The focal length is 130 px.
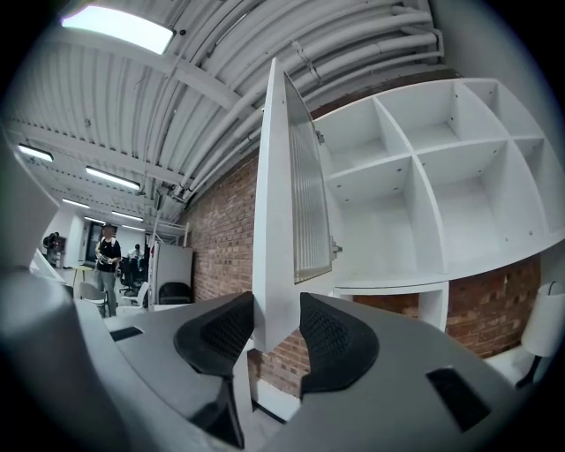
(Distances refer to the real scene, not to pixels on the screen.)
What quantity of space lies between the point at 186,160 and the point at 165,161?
443 millimetres

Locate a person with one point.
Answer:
(108, 264)

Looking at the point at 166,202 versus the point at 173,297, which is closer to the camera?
the point at 173,297

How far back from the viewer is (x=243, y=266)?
102.9 cm

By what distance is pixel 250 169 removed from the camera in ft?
4.228

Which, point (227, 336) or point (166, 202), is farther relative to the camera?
point (166, 202)

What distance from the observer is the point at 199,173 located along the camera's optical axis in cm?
162.3

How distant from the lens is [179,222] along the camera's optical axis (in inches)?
122.81

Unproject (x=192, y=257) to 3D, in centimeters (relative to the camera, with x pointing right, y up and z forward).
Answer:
(-141.1, -49.2, 185.5)

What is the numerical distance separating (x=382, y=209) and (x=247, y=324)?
0.579 m

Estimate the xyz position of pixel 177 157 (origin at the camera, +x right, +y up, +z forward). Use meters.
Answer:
(-1.735, 1.136, 1.721)

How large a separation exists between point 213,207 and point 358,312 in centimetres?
192.0

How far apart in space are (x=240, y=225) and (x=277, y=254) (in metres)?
1.118

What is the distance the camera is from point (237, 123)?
1168mm

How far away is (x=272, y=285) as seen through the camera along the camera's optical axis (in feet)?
0.342

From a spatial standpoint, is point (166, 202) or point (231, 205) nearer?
point (231, 205)

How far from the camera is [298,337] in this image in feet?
2.054

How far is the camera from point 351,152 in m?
0.581
